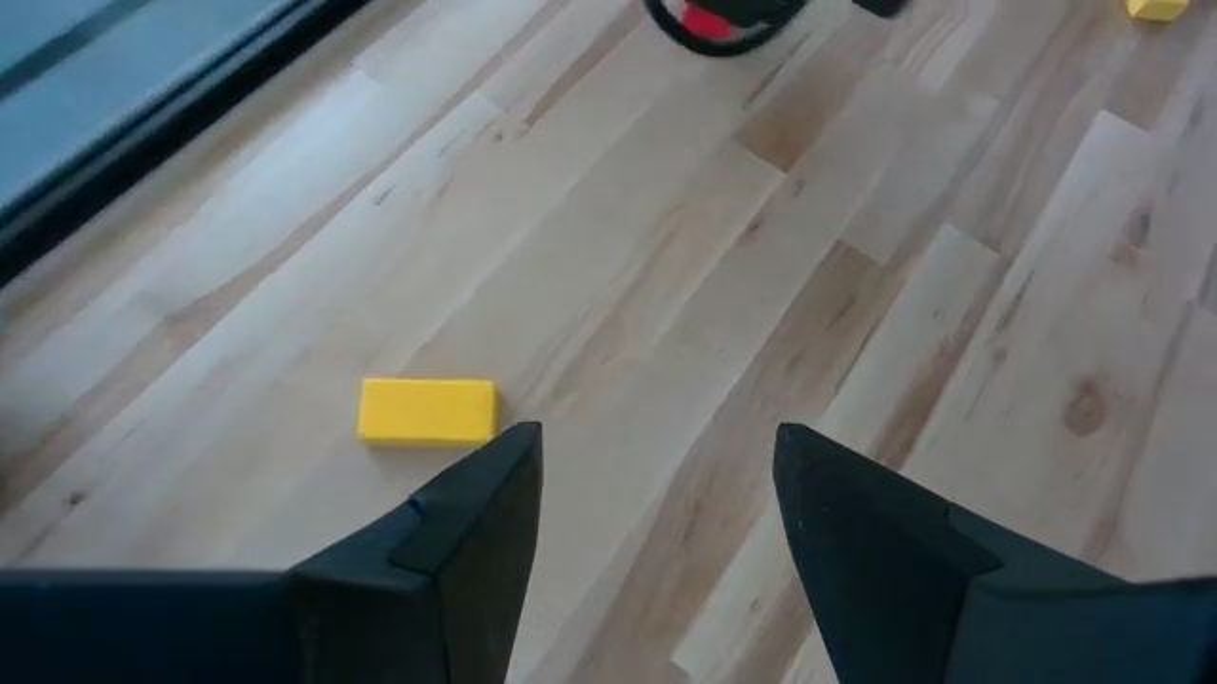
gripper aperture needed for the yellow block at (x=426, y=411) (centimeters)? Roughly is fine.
3 cm
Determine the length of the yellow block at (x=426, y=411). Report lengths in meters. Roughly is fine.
0.06 m
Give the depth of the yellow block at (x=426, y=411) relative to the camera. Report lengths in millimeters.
282 mm
